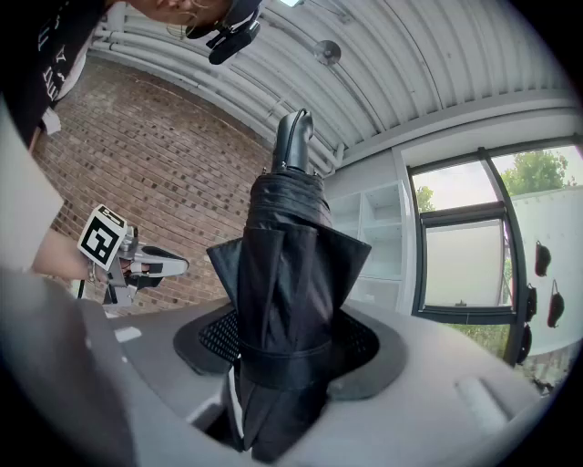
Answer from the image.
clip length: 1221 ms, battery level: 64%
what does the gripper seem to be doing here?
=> gripping a folded umbrella
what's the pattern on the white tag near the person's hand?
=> black and white blocky square marker
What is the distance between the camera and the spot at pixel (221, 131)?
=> It's roughly 43.5 inches from the lens.
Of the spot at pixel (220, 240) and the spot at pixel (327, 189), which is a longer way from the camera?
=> I think the spot at pixel (327, 189).
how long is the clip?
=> the clip is 1221 ms long.
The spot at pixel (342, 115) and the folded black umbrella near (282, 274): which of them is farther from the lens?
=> The spot at pixel (342, 115) is deeper.
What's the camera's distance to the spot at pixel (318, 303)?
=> About 2.9 inches.
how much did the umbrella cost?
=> can't tell from the photo
